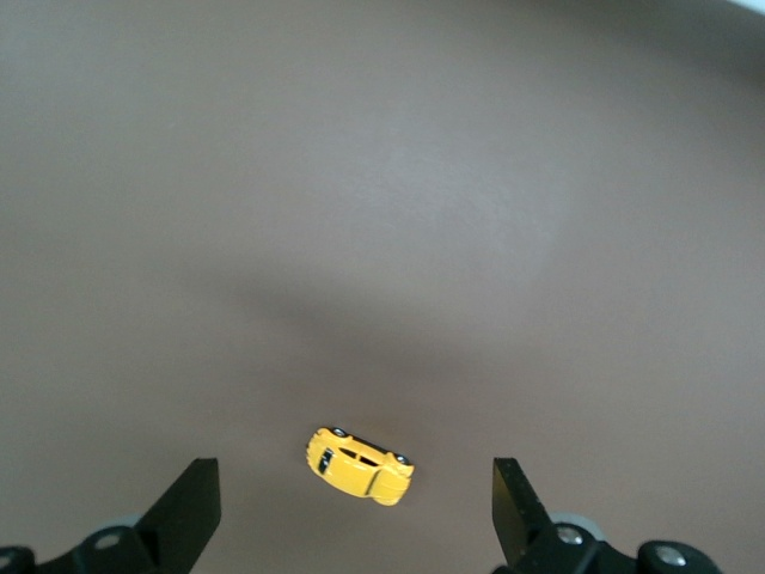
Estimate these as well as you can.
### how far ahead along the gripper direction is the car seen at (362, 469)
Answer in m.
That'd be 0.260m.

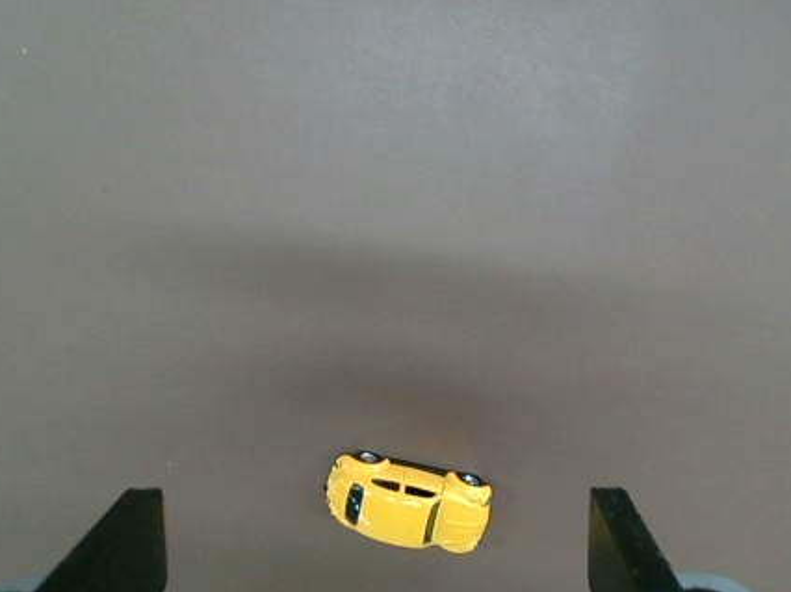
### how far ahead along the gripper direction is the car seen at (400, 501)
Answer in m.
That'd be 0.265m.

